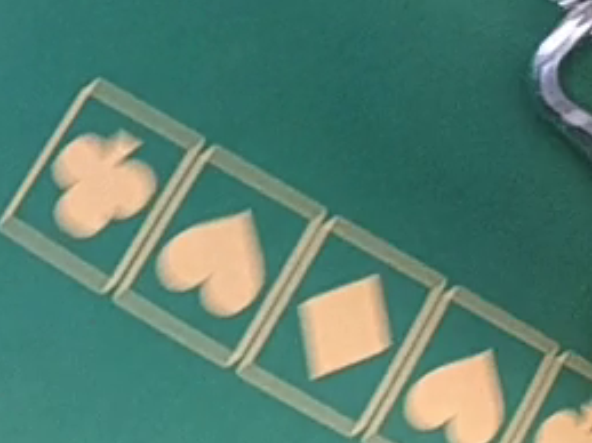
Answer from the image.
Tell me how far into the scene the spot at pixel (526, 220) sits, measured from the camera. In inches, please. 10.2 in.
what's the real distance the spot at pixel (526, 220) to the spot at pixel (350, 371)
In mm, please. 77 mm.
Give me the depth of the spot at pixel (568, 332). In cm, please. 25.5 cm.
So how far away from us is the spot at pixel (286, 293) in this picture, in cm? 24.9 cm.
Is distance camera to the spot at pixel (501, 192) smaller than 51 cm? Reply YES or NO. YES.
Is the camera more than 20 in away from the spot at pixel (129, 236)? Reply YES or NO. NO.
